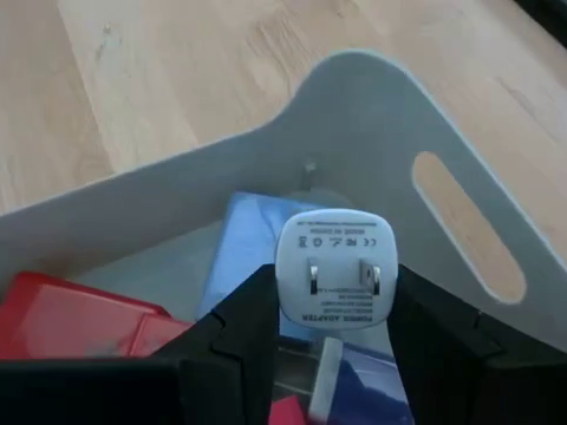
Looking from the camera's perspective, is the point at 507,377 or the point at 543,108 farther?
the point at 543,108

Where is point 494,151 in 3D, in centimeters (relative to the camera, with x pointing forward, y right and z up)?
(21.4, 12.1, 3.5)

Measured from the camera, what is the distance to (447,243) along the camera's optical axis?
0.443 feet

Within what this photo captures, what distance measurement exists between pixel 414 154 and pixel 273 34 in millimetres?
159

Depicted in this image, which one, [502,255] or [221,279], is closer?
[221,279]

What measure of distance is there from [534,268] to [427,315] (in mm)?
55

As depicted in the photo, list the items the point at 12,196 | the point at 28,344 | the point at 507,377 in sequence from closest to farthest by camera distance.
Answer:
the point at 507,377, the point at 28,344, the point at 12,196

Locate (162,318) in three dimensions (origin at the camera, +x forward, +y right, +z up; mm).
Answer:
(125, -40, -35)

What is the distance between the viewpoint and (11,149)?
20.5 cm

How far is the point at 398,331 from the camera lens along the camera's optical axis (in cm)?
8.9

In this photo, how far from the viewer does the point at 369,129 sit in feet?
0.491

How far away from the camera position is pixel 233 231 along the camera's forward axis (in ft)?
0.507

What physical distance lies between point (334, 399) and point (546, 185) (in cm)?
16.8

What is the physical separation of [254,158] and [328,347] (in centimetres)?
7.9

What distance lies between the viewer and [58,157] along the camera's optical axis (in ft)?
0.669

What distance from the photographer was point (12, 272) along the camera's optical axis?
5.94 inches

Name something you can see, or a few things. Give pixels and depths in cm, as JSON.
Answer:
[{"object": "red block", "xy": [62, 319], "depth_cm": 13.8}, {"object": "small plug adapter", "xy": [336, 272], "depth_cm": 9.4}]

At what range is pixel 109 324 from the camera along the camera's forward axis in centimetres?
13.8
